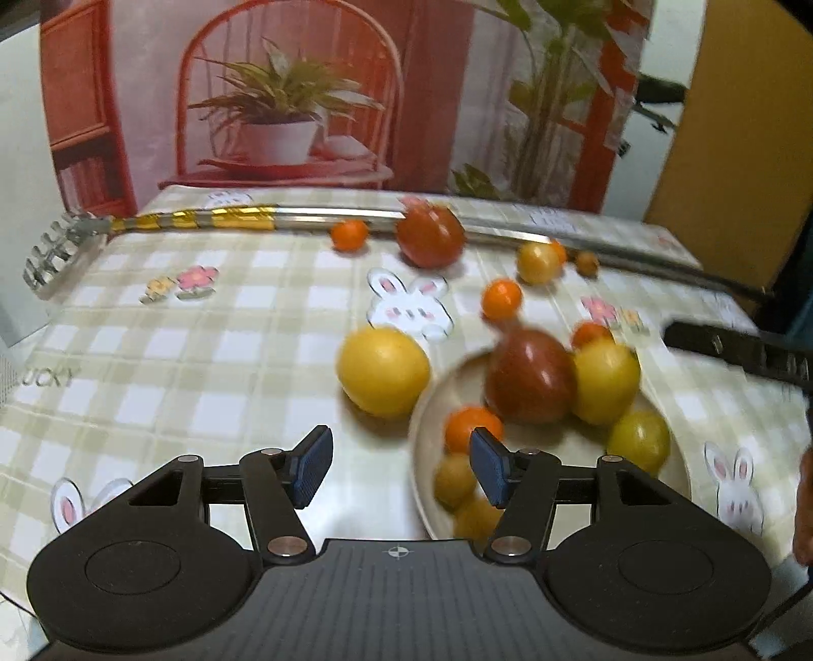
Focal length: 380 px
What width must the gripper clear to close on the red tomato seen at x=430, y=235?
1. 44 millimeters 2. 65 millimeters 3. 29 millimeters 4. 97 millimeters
2. 65 millimeters

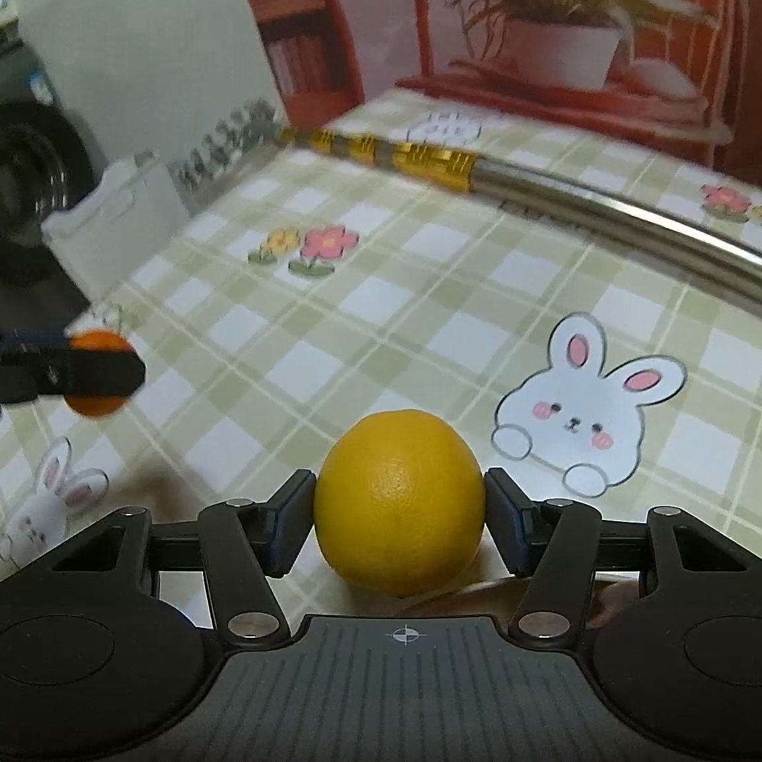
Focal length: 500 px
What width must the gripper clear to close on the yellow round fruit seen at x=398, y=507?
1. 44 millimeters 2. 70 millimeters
1. 44 millimeters

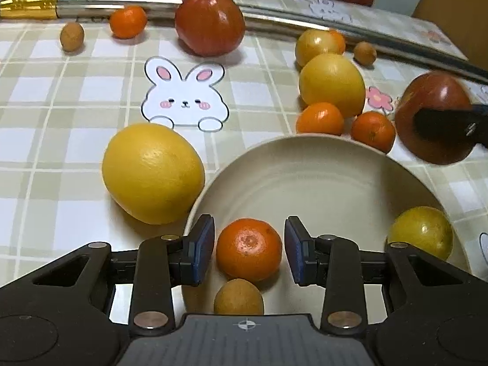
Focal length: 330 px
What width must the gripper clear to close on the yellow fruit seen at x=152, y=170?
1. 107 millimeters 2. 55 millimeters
2. 55 millimeters

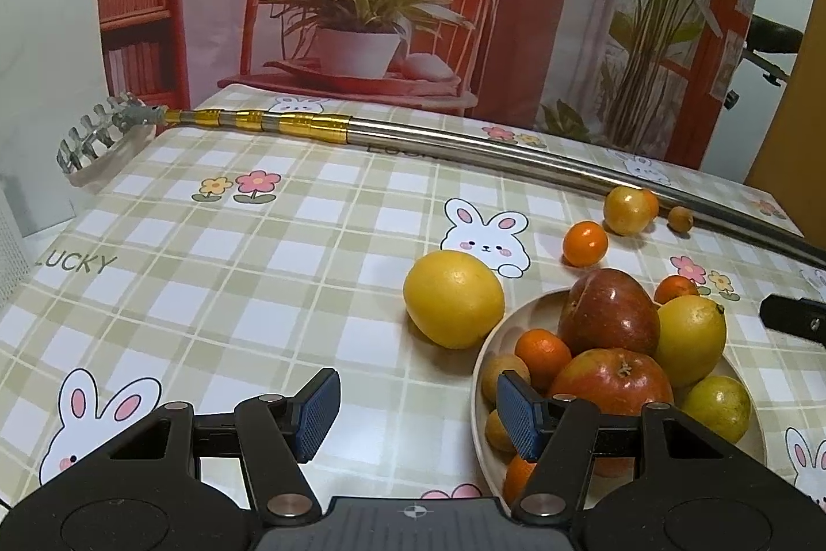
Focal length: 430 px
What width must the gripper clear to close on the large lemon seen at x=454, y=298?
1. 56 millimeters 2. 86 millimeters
1. 56 millimeters

